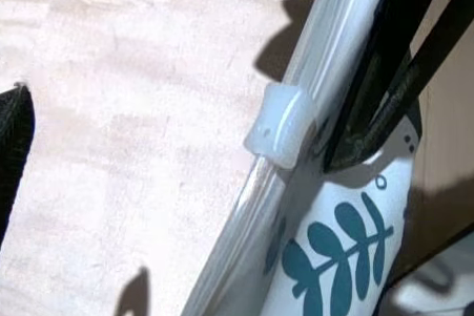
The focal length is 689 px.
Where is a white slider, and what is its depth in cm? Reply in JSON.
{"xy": [283, 125], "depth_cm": 10.6}
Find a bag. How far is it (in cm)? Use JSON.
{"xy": [338, 255], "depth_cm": 15.2}
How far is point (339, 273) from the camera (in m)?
0.151
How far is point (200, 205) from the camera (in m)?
0.251
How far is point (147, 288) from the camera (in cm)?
23.9
